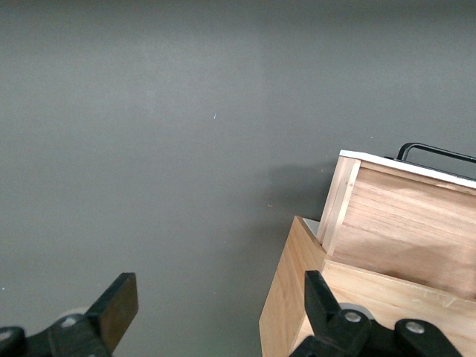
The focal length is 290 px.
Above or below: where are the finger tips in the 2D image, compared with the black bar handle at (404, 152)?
Below
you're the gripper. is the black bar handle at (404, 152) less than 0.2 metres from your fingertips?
No
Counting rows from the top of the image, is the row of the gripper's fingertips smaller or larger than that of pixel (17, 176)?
Larger
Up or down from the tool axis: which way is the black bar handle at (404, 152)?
Up
